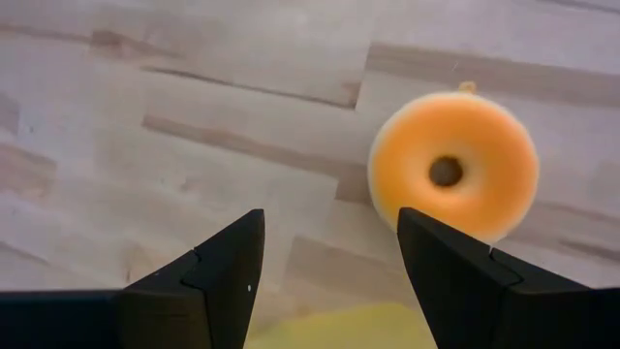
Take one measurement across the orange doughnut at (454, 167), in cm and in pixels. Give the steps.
Actual size ≈ 8.6 cm
Edge pixels: (370, 152), (537, 176)
Size in pixels = √((537 − 370)² + (176 − 152)²) = 169 px
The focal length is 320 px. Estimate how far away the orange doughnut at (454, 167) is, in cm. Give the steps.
Distance from the camera = focal length × actual size ÷ size in pixels = 320 × 8.6 ÷ 169 = 16.3 cm
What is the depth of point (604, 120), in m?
0.18
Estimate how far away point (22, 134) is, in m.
0.27
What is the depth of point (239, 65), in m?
0.22
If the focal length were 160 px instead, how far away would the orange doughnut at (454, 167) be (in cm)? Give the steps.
Distance from the camera = focal length × actual size ÷ size in pixels = 160 × 8.6 ÷ 169 = 8.1 cm
